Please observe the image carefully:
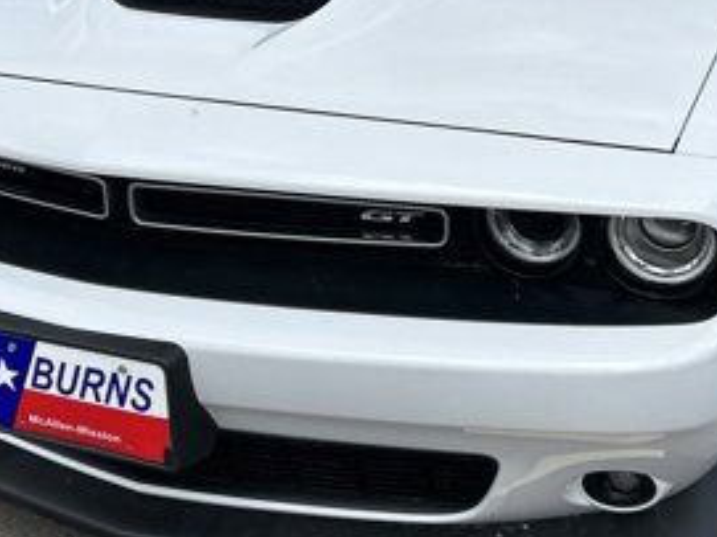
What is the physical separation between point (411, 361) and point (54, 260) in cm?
58

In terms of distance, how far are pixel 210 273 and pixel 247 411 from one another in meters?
0.20

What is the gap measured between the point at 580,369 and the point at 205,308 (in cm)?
52

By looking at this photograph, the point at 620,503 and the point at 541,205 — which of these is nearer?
the point at 541,205

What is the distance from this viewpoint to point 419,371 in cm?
173

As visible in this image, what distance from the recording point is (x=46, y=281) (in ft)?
6.34

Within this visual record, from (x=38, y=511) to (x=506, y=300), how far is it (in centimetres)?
85

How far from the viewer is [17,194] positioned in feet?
6.64

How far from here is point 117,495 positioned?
212 centimetres

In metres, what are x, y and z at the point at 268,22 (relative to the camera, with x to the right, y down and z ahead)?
(-0.15, -0.40, 2.09)

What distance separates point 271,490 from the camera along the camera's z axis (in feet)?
6.67

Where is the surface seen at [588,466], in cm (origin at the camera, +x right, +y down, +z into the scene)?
(32, 27, 186)

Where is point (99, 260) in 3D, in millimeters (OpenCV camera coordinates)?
(-381, -13, 1937)

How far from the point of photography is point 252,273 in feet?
6.14

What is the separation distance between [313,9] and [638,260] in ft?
2.33

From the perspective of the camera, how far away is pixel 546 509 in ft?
6.45

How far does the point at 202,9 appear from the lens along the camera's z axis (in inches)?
85.5

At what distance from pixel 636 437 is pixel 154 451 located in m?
0.67

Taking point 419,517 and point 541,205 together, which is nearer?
point 541,205

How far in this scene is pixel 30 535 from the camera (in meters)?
2.39
